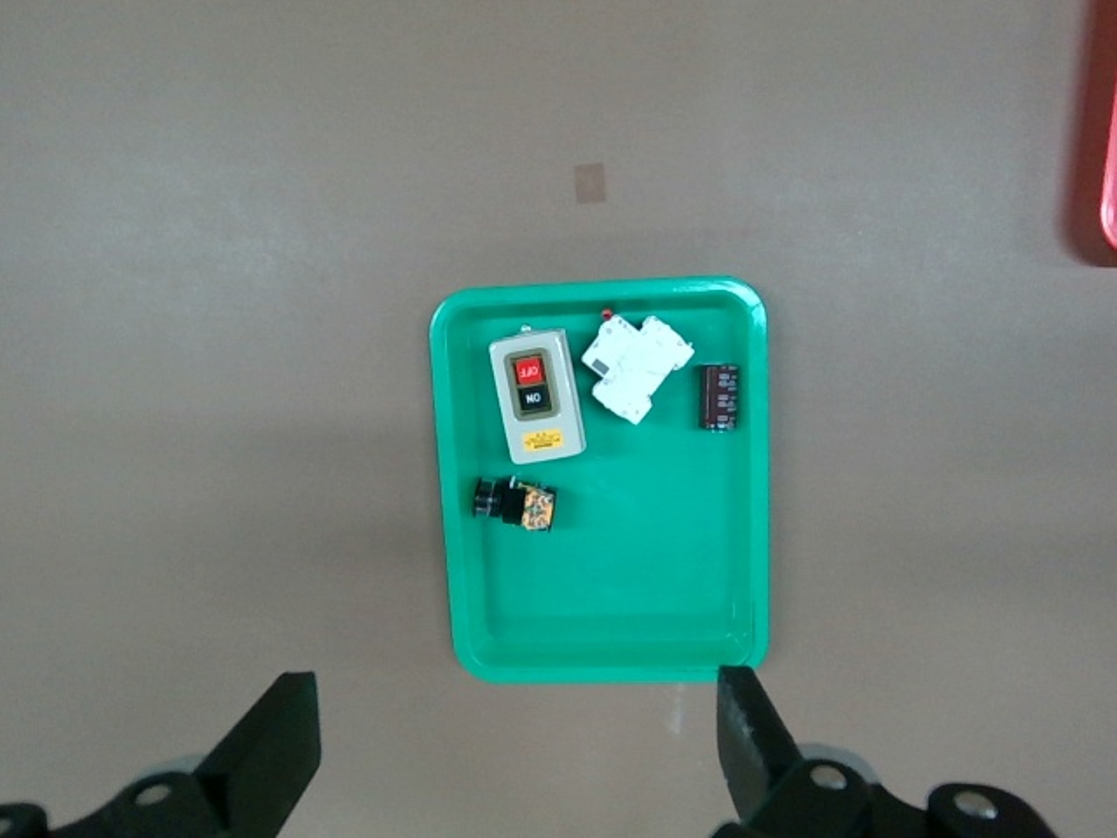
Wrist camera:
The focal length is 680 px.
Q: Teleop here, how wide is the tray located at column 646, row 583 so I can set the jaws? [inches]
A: 10.3 in
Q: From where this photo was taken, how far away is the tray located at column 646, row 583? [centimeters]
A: 58.3 cm
